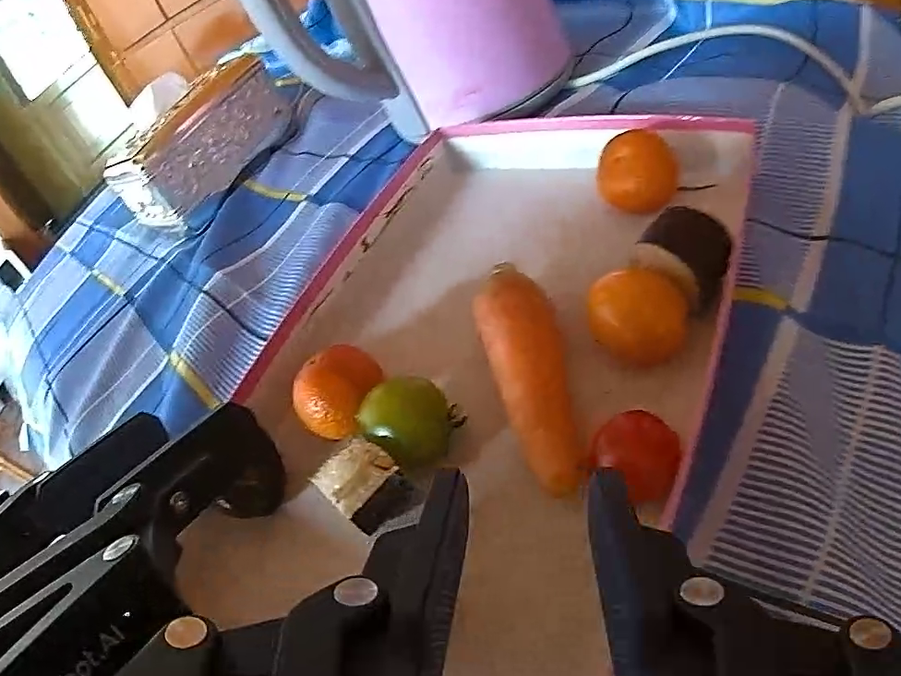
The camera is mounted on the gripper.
Input: Reading the picture downward from its upper edge, which comes last, the small red tomato at pixel (633, 443) or the carrot?
Output: the small red tomato
Input: Suppose a haze effect is added that grows stronger toward the bottom of the picture; which of the small red tomato at pixel (633, 443) or the carrot looks hazier?
Output: the small red tomato
